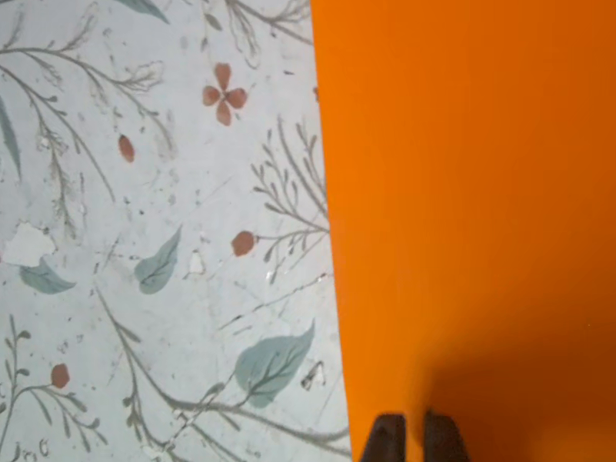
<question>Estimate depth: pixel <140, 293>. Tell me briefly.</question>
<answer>The distance between the lens and pixel <140, 293> is 17 centimeters.</answer>
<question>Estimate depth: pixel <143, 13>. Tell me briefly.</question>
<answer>The distance between the lens and pixel <143, 13> is 15 centimeters.</answer>
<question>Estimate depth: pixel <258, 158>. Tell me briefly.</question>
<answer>The distance between the lens and pixel <258, 158> is 13 centimeters.</answer>
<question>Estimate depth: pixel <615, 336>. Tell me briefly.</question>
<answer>The distance between the lens and pixel <615, 336> is 8 centimeters.</answer>
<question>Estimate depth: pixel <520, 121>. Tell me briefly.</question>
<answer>The distance between the lens and pixel <520, 121> is 8 centimeters.</answer>
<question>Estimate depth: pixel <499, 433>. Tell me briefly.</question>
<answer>The distance between the lens and pixel <499, 433> is 10 centimeters.</answer>
